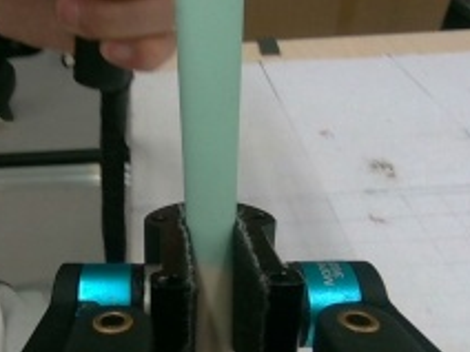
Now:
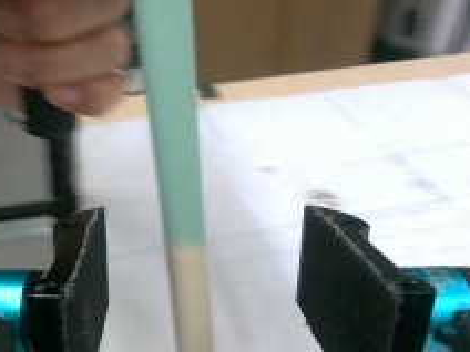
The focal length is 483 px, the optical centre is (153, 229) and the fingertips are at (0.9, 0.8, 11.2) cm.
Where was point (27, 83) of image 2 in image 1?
[83, 33]
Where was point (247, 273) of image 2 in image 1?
[293, 237]
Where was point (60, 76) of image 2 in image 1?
[115, 31]
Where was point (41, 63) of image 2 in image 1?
[97, 15]
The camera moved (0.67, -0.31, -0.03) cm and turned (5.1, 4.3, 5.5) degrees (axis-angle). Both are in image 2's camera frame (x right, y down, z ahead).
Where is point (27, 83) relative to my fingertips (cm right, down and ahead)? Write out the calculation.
Match in image 1: (83, 33)
Lens distortion: small
With the camera's turn undone = (83, 33) rotated by (-5.1, -4.3, -5.5) degrees = (32, 88)
Shift in x = 32 - 27 = 5 px, too small to triangulate
Depth by eye ~ 20.1 cm
Right of the camera = (x - centre x) * depth / focal length = (27 - 153) * 20.1 / 483 = -5.2 cm
Down from the camera = (y - centre y) * depth / focal length = (83 - 229) * 20.1 / 483 = -6.1 cm
From the fingertips = (right, down, depth) - fingertips = (-5.2, -6.1, 20.1) - (0.9, 0.8, 11.2) = (-6.1, -6.9, 8.9) cm
Between the fingers? no
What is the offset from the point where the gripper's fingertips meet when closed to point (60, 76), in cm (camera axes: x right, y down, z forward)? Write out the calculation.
Match in image 1: (115, 31)
Lens distortion: small
With the camera's turn undone = (115, 31) rotated by (-5.1, -4.3, -5.5) degrees = (64, 84)
Shift in y = 84 - 76 = 8 px, too small to triangulate
Depth by eye ~ 19.2 cm
Right of the camera = (x - centre x) * depth / focal length = (60 - 153) * 19.2 / 483 = -3.7 cm
Down from the camera = (y - centre y) * depth / focal length = (76 - 229) * 19.2 / 483 = -6.1 cm
From the fingertips = (right, down, depth) - fingertips = (-3.7, -6.1, 19.2) - (0.9, 0.8, 11.2) = (-4.6, -6.9, 8.0) cm
Between the fingers? no
